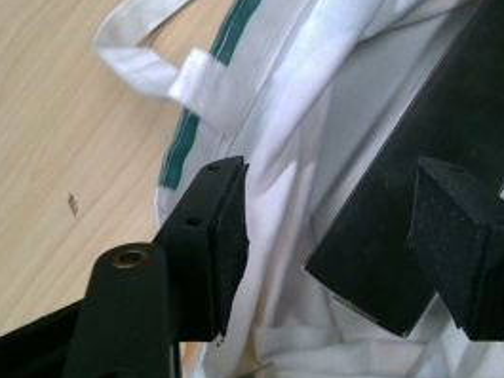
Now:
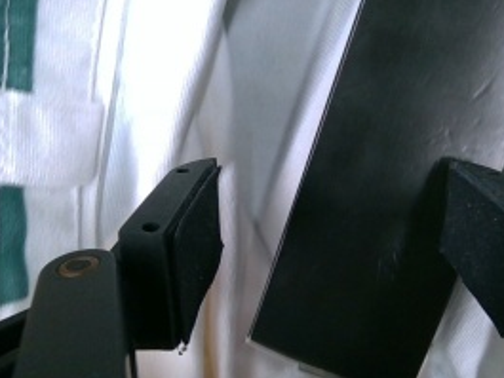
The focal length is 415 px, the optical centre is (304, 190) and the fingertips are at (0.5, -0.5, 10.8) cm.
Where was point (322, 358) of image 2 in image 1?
[350, 295]
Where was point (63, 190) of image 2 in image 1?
[216, 133]
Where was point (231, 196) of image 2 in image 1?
[308, 182]
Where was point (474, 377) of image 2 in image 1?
[460, 358]
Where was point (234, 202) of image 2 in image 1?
[309, 187]
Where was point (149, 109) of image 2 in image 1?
[280, 103]
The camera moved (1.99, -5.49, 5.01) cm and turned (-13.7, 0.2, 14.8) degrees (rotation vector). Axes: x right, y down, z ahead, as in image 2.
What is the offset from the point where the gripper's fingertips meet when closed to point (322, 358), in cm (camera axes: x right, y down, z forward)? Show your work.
In image 1: (350, 295)
Lens distortion: small
Without the rotation = (350, 295) rotated by (13.7, -0.2, -14.8) degrees = (359, 180)
Shift in y = 180 - 358 = -178 px
Pixels from centre = 180 - 190 = -10 px
Depth = (focal length * move down - pixels from centre * move ahead) / shift = (415 * (-5.49) - (-10) * 5.01) / (-178) = (-2278.35 - (-50.1)) / (-178) = -2228.25 / (-178) = 12.5 cm
Right of the camera = (x - centre x) * depth / focal length = (322 - 304) * 12.5 / 415 = 0.5 cm
Down from the camera = (y - centre y) * depth / focal length = (358 - 190) * 12.5 / 415 = 5.1 cm
Offset = (right, down, depth) - fingertips = (0.5, 5.1, 12.5) - (0.5, -0.5, 10.8) = (0.0, 5.6, 1.7) cm
If I closed now, would that point be between the fingertips? no
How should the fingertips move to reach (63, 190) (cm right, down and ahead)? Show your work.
In image 1: (216, 133)
Lens distortion: small
Without the rotation = (216, 133) rotated by (13.7, -0.2, -14.8) degrees = (184, 54)
Shift in y = 54 - 190 = -136 px
Pixels from centre = 54 - 190 = -136 px
Depth = (focal length * move down - pixels from centre * move ahead) / shift = (415 * (-5.49) - (-136) * 5.01) / (-136) = (-2278.35 - (-681.36)) / (-136) = -1596.99 / (-136) = 11.7 cm
Right of the camera = (x - centre x) * depth / focal length = (63 - 304) * 11.7 / 415 = -6.8 cm
Down from the camera = (y - centre y) * depth / focal length = (190 - 190) * 11.7 / 415 = 0.0 cm
Offset = (right, down, depth) - fingertips = (-6.8, 0.0, 11.7) - (0.5, -0.5, 10.8) = (-7.3, 0.5, 0.9) cm
If I closed now, would that point be between the fingertips? no
